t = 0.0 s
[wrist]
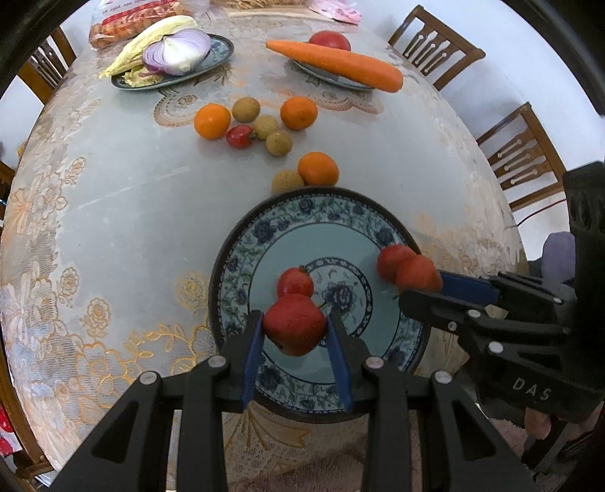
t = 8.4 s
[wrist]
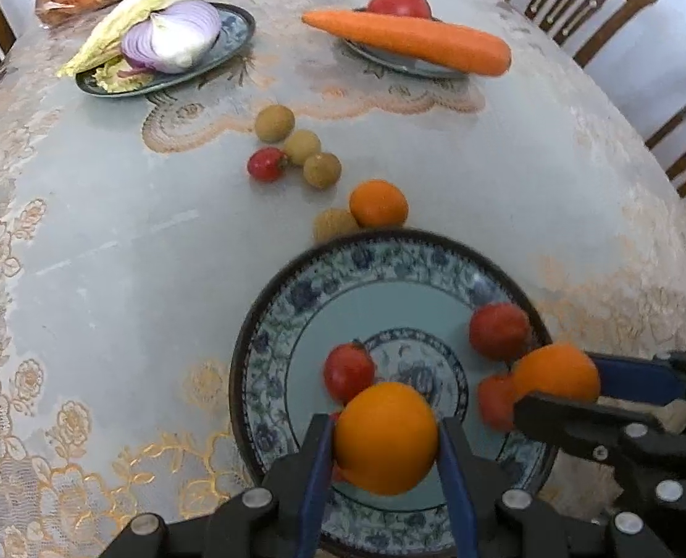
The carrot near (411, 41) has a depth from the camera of 27.5 cm.
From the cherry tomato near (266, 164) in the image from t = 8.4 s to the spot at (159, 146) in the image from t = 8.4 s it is 9.4 cm.
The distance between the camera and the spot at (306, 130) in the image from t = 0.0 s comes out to 21.5 cm.
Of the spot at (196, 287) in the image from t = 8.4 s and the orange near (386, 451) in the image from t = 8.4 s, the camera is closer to the orange near (386, 451) in the image from t = 8.4 s.
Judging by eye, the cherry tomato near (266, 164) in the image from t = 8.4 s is 22.4 cm from the camera.
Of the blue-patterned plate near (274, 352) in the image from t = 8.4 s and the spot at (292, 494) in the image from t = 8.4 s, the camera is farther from the blue-patterned plate near (274, 352) in the image from t = 8.4 s.
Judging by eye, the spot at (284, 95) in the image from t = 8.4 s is 28.0 cm from the camera.
